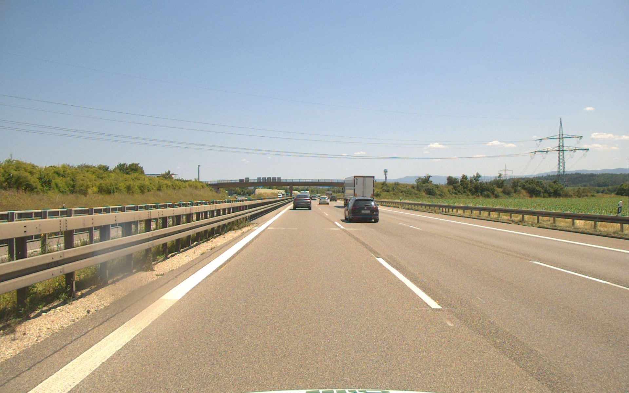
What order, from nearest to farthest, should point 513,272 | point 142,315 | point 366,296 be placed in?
point 142,315
point 366,296
point 513,272

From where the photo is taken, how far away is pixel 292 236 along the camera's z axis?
1933 cm

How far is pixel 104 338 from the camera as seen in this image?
18.4 feet

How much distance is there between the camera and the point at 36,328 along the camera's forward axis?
240 inches

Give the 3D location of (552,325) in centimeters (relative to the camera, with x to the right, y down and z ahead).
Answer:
(280, 151, 636)

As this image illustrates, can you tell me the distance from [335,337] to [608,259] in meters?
10.1

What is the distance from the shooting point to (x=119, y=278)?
9858 millimetres

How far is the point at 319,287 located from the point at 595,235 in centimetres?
1619

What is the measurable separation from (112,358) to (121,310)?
205 cm

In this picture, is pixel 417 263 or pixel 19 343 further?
pixel 417 263

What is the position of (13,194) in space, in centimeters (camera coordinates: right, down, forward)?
(-3146, 7, 5435)

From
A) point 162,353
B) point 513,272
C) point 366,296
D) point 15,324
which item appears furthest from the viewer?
point 513,272

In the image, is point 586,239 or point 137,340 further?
point 586,239

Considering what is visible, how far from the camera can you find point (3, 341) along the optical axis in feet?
18.3

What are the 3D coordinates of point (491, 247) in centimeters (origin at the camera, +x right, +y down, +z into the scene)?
(519, 155, 1597)

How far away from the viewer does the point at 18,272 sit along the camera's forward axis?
19.7 feet

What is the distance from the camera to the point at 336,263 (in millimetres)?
11616

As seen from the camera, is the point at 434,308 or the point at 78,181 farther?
the point at 78,181

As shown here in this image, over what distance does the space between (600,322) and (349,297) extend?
3.32 meters

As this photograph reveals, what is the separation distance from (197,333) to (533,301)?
486 centimetres

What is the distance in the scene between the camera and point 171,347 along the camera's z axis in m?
5.32

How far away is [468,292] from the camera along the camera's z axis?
8.41 meters

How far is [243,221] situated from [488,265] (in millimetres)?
16228
